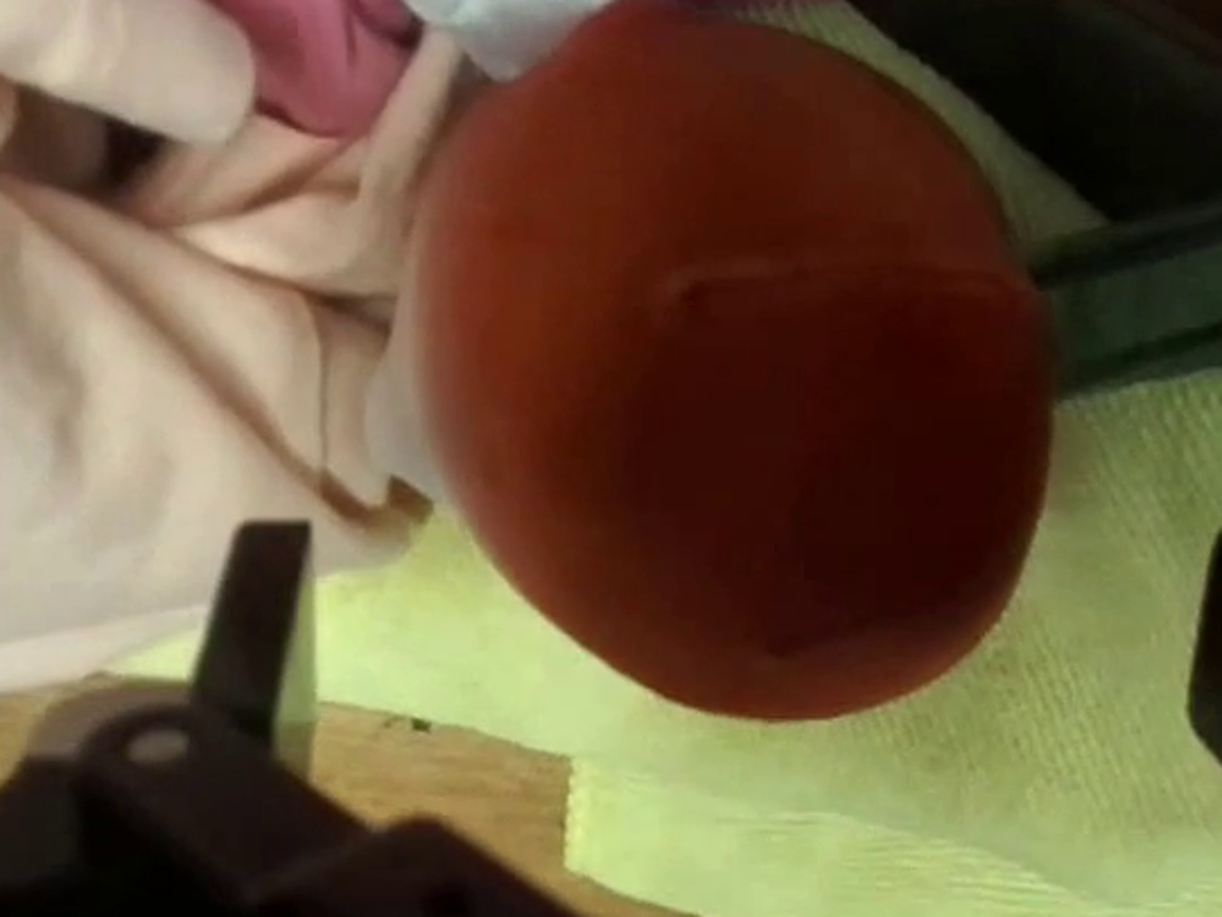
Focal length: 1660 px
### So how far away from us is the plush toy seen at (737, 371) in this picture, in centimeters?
Estimated at 15.8cm.

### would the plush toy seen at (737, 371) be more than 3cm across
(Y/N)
Y

